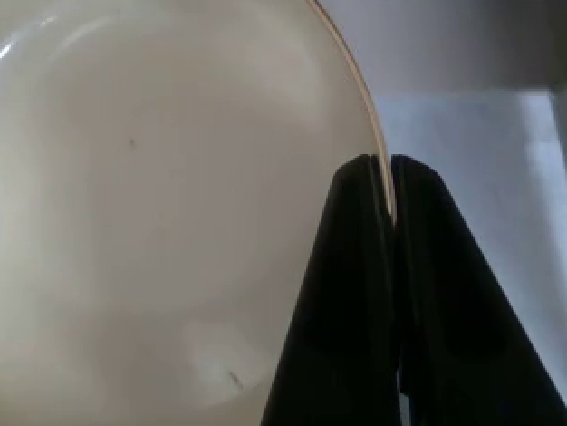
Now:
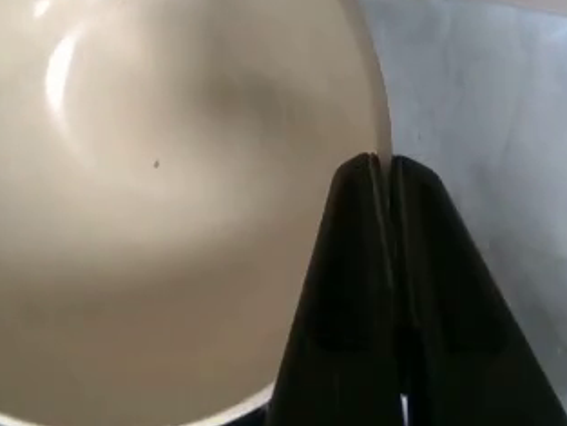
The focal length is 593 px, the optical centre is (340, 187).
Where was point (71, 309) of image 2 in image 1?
out of view
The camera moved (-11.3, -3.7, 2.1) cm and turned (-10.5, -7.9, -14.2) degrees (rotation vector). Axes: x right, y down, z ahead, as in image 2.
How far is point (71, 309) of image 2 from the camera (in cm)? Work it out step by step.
Same point in image 1: out of view, so can't triangulate
Depth ≈ 18.7 cm
